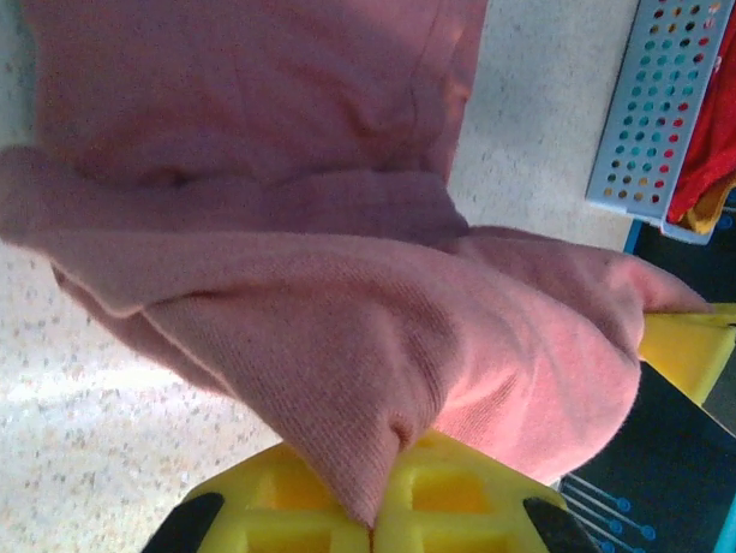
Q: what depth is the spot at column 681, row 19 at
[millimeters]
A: 438 millimeters
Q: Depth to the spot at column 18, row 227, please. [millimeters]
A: 156 millimeters
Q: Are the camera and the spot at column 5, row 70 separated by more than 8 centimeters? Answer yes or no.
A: Yes
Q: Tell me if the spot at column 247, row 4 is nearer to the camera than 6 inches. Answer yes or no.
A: No
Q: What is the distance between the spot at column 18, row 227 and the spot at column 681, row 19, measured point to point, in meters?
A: 0.550 meters
